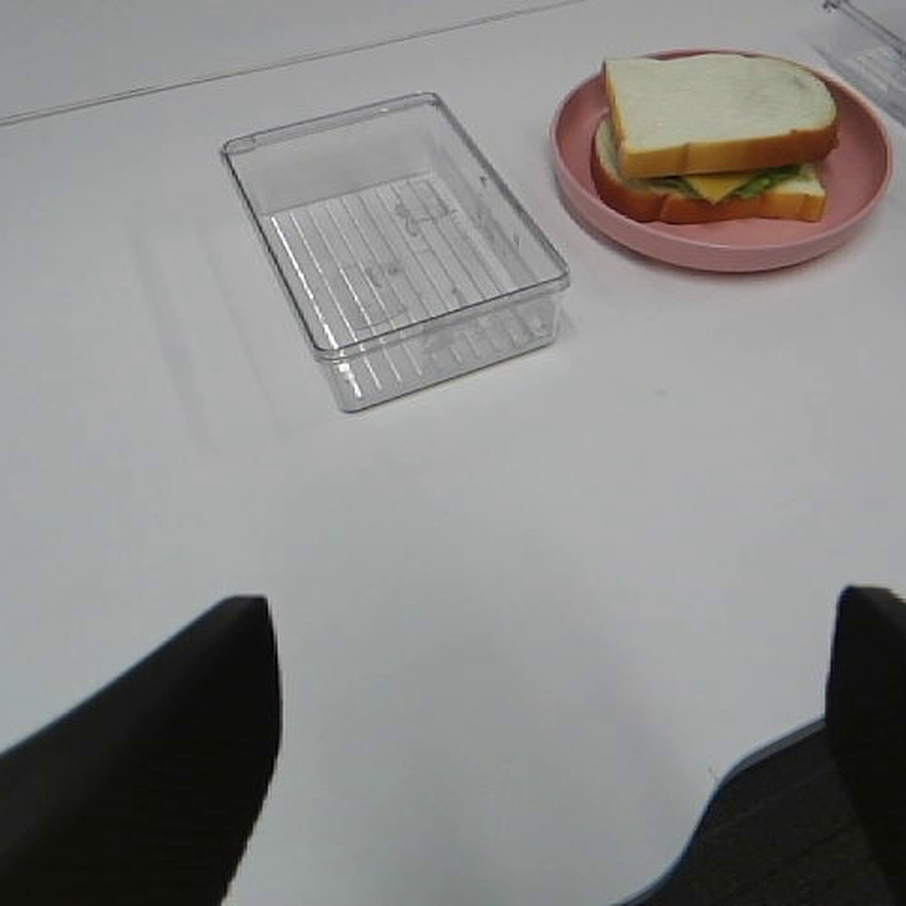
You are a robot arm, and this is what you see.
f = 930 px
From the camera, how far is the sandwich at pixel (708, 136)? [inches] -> 21.0 in.
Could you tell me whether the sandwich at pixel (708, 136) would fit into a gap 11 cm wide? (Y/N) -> N.
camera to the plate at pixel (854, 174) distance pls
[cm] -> 58.2 cm.
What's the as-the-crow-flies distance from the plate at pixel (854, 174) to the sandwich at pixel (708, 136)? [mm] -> 110 mm.
